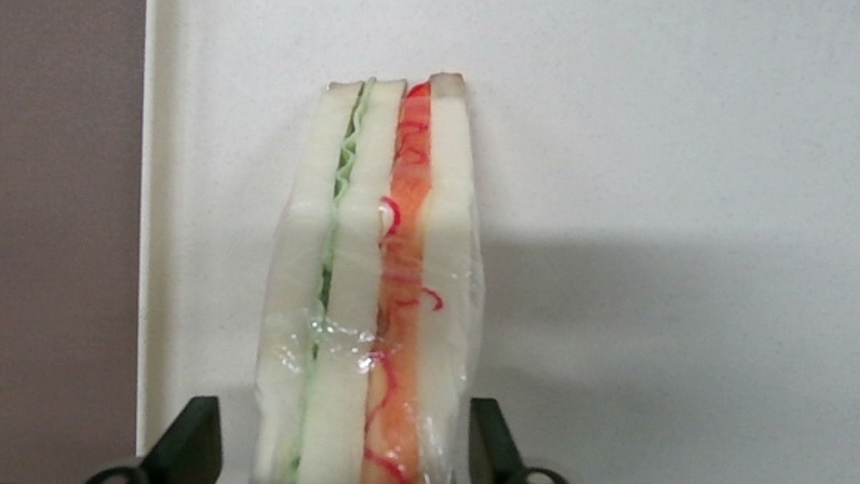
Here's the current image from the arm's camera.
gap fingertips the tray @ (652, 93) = 146 mm
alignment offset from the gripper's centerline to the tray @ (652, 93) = Right 102 mm and up 94 mm
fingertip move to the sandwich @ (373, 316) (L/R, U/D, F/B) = Right 8 mm, up 38 mm and back 24 mm
